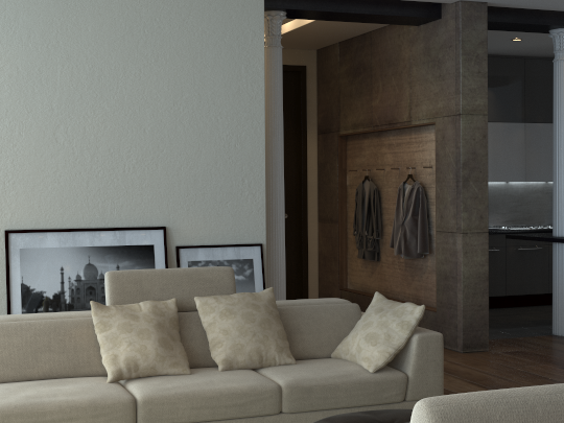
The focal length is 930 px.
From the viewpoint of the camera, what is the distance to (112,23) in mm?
6781

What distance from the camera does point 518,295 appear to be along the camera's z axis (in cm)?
1095

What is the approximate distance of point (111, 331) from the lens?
507cm

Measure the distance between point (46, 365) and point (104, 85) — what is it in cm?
250

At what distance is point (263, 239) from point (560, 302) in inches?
129

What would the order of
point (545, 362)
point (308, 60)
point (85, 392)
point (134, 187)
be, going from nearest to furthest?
point (85, 392) < point (134, 187) < point (545, 362) < point (308, 60)

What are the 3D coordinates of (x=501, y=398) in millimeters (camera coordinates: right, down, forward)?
(504, 430, 2163)

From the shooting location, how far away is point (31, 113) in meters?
6.58

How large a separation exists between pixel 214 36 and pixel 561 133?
144 inches

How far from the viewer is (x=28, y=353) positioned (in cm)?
499

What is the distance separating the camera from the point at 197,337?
5.37m

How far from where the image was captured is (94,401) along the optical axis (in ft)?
15.1

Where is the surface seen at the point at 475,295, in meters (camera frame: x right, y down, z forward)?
(1.65, 0.71, 8.02)

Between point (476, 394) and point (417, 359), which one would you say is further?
point (417, 359)

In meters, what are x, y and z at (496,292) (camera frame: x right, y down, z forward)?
(2.47, 0.94, 10.82)

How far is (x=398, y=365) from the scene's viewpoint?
17.7 ft

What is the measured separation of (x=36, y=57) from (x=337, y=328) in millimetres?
2919

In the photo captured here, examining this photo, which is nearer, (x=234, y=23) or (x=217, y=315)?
(x=217, y=315)

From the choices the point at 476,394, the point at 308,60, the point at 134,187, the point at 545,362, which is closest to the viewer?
the point at 476,394

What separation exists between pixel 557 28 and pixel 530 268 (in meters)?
3.24

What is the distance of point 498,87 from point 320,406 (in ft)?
23.4

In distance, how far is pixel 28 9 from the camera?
21.5ft
